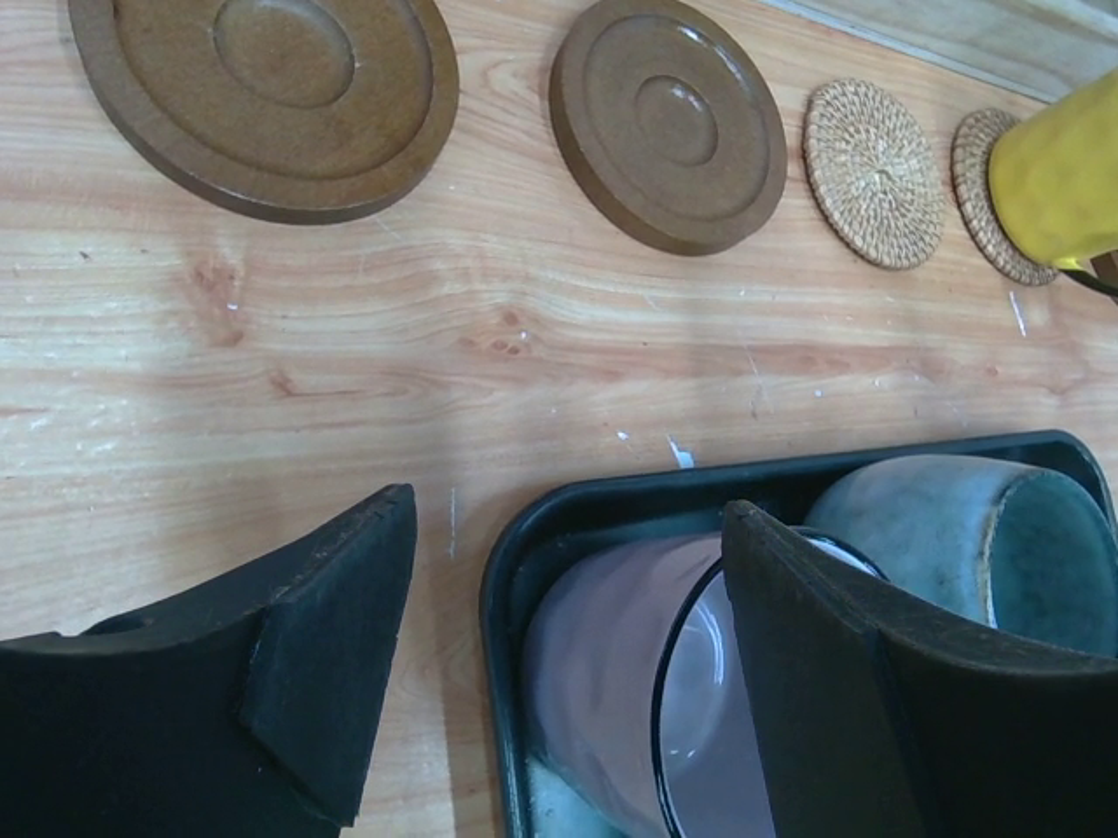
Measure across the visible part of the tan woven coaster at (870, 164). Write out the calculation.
True size ≈ 9.7 cm
Opposite edges: (842, 80), (904, 268)
Size in pixels = sqrt((904 - 842)^2 + (268 - 80)^2) = 198 px
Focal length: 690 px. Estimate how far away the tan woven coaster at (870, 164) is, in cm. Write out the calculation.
Distance = focal length * true size / size in pixels = 690 * 9.7 / 198 = 33.8 cm
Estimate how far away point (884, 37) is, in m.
0.358
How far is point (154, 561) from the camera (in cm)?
17.9
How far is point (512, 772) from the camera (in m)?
0.190
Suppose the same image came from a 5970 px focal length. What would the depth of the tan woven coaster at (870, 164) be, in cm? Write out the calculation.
Distance = focal length * true size / size in pixels = 5970 * 9.7 / 198 = 292.5 cm
